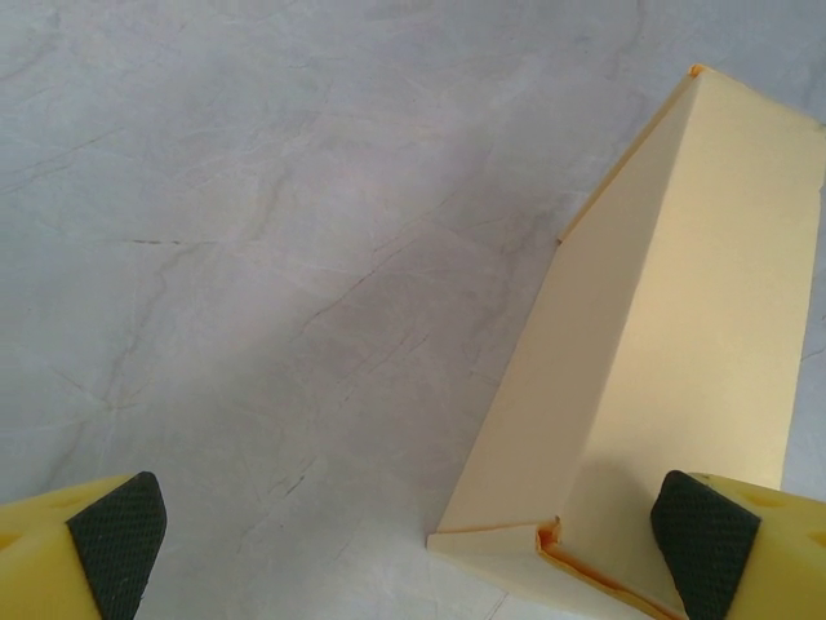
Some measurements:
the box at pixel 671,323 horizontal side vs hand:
Right
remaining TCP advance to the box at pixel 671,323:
0.03 m
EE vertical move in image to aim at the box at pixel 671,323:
Up
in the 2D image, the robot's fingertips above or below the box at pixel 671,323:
Below
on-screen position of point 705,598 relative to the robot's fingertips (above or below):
Below
